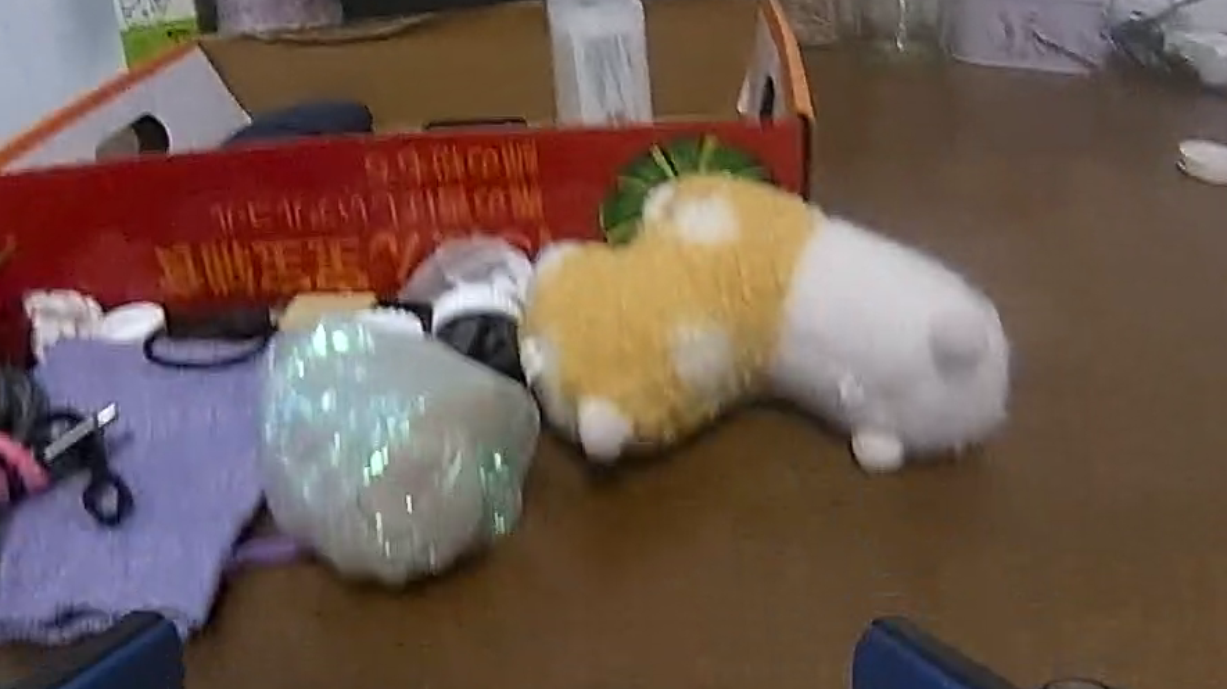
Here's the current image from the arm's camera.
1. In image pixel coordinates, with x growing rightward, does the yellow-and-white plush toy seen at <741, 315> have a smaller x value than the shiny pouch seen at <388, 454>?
no
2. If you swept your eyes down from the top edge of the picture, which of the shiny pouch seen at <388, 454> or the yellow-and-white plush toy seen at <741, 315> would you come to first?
the yellow-and-white plush toy
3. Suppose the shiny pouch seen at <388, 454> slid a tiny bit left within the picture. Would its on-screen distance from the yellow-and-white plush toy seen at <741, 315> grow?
yes
